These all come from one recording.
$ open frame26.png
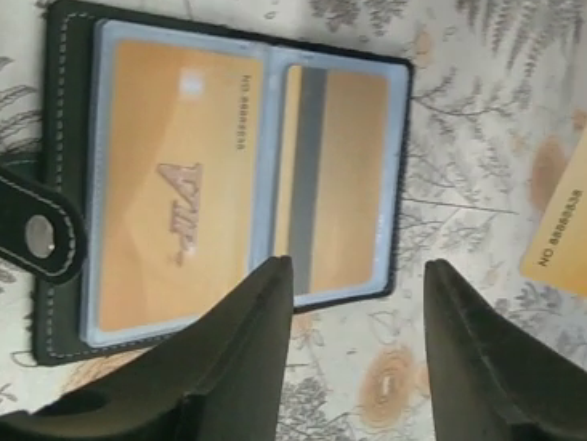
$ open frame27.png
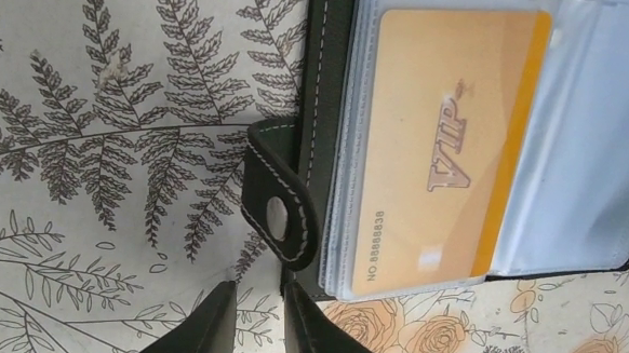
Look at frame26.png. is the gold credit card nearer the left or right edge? left
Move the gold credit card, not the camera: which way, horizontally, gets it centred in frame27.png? left
